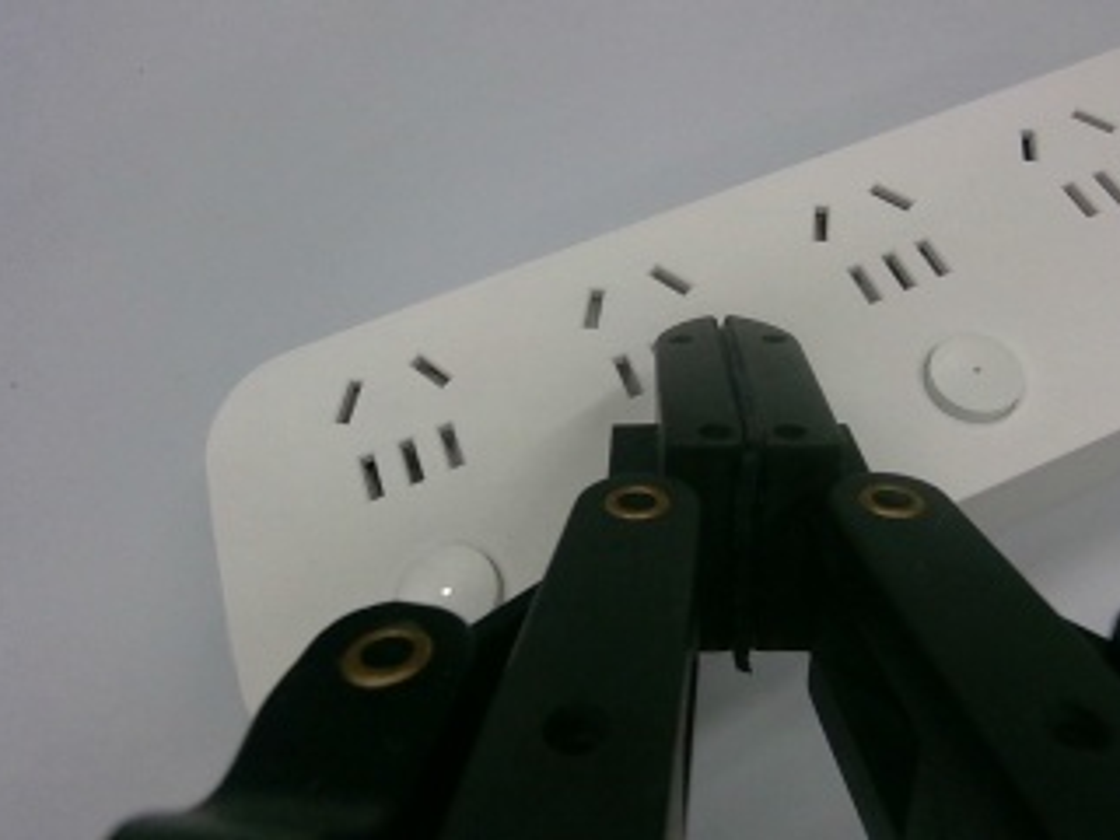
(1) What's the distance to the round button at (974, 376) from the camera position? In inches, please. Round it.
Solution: ~5 in.
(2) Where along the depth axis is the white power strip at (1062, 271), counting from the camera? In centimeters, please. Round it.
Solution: ~13 cm.
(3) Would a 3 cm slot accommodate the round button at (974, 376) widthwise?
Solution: Yes.
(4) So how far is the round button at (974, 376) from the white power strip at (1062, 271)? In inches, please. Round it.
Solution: ~1 in.
